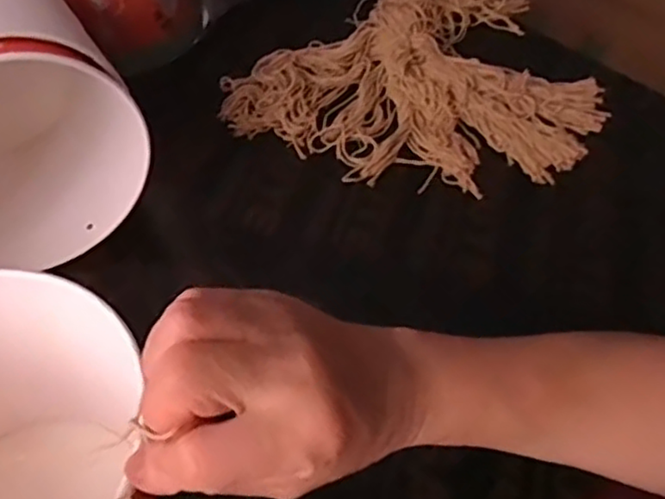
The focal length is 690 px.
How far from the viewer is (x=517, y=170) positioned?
22.12 inches

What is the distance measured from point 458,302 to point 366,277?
0.07 m

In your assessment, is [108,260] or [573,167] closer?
[108,260]

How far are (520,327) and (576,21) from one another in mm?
1138

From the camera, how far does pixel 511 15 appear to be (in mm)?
693

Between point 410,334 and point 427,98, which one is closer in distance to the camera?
point 410,334

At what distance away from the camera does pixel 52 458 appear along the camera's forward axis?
415mm

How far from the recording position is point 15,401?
39.0 centimetres

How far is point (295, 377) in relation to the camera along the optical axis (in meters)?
0.26

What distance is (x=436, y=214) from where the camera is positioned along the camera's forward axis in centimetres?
54.2

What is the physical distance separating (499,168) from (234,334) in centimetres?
36.4

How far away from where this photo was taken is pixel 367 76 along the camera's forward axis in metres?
0.63

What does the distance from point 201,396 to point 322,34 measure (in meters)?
0.62

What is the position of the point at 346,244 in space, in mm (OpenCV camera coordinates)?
(11, -5, 533)

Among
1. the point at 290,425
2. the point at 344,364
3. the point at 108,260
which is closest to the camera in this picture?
the point at 290,425

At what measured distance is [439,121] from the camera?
58.3 cm

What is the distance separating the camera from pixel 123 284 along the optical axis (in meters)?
0.51

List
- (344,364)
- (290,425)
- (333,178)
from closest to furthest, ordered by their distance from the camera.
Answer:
(290,425)
(344,364)
(333,178)

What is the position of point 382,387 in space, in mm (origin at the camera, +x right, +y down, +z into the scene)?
(21, 58, 299)

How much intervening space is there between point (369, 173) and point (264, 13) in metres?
0.30

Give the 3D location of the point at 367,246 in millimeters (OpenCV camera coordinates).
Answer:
(27, -3, 532)

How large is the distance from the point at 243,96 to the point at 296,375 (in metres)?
0.40
